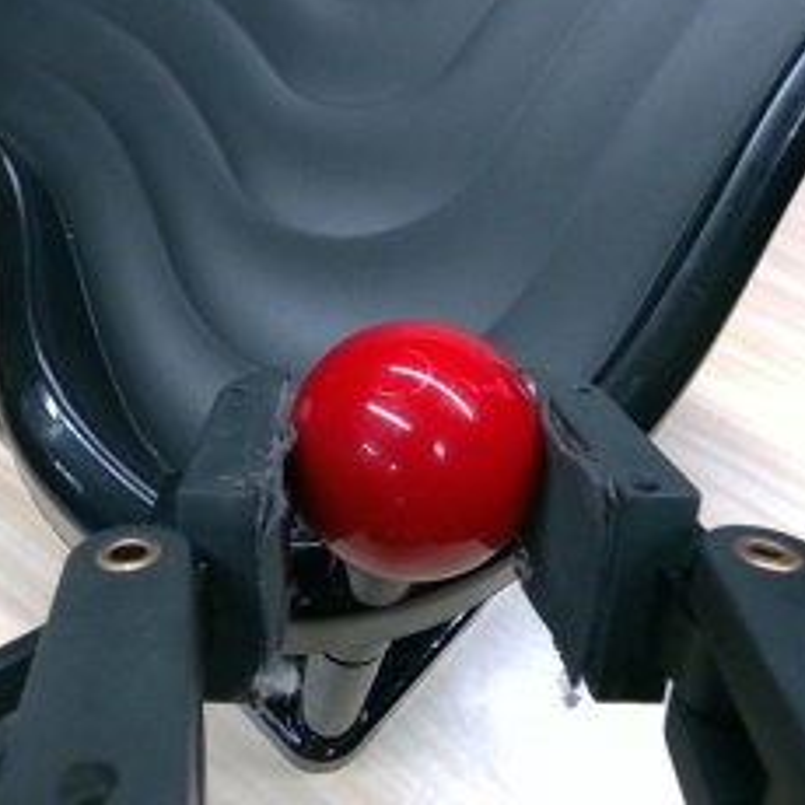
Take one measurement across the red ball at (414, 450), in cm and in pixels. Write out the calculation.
Real span ~ 3.2 cm
Endpoints: (414, 323), (414, 579)
Span in the image = 579 - 323 = 256 px
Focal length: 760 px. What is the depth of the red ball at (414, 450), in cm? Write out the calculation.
Distance = focal length * real span / span in the image = 760 * 3.2 / 256 = 9.5 cm
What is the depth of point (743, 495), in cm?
26.5
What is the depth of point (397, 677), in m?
0.206
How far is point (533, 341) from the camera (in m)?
0.158
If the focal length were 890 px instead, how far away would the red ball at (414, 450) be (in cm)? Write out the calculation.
Distance = focal length * real span / span in the image = 890 * 3.2 / 256 = 11.1 cm
